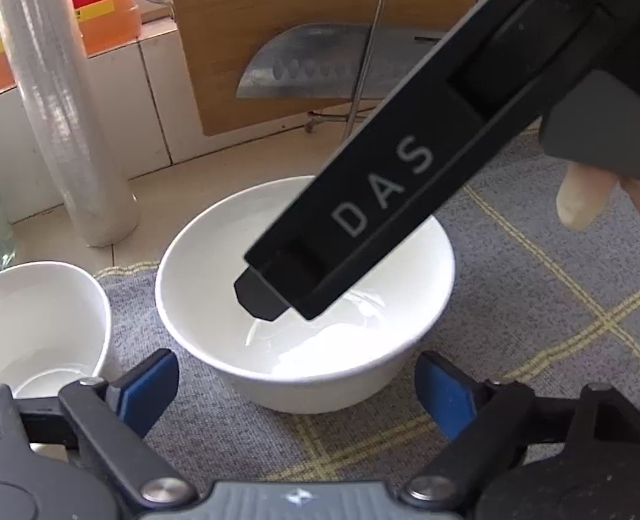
Operator: Say which is nearer to the lens: point [468, 319] or point [367, 472].
Robot: Looks like point [367, 472].
Operator: Estimate how far from the lens point [261, 326] is. Round it.
Robot: It's 20 centimeters away.
Operator: I'd like to know the distance between point [215, 11] and point [468, 319]. Round it.
Robot: Approximately 22 centimeters.
Operator: Need depth of point [98, 88] from the camera. Round it.
Robot: It's about 29 centimeters away.
Operator: Need depth of point [43, 68] from the camera. Round it.
Robot: About 20 centimeters.
Operator: Find the distance between point [86, 35] and the camera. Round it.
Robot: 27 centimeters from the camera.
Operator: From the camera, how far is point [215, 11]? Round it.
Robot: Close to 23 centimeters.
Operator: how far apart point [261, 326] and point [43, 68]
Round it.
Robot: They're about 19 centimeters apart.
